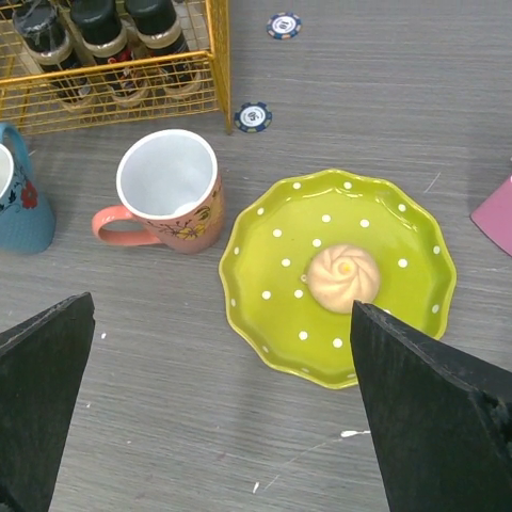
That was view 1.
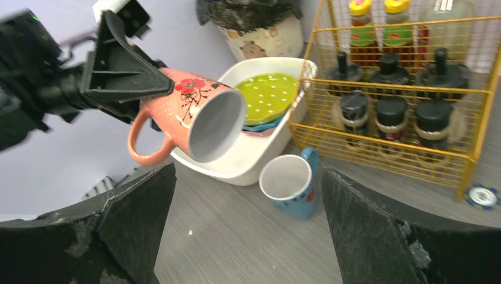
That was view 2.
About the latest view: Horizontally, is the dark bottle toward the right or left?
Right.
